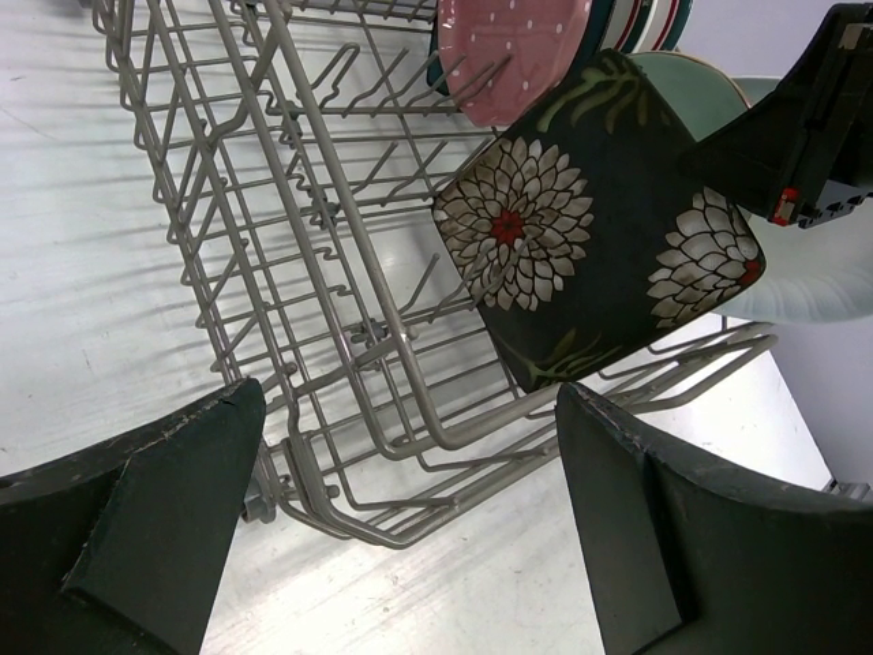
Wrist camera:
Prompt: Can you say whether moving the gripper left would take it toward the dish rack located at (298, 139)?
A) Yes B) No
Response: A

Prompt: Direction in the image for moving the pink dotted plate located at (528, 37) to the dish rack located at (298, 139)? Pick up or down.
A) down B) up
Response: A

Prompt: Which way along the image's horizontal axis does the dish rack located at (298, 139) need to go to meet the pink dotted plate located at (528, 37)? Pick left or right.
A) left B) right
Response: B

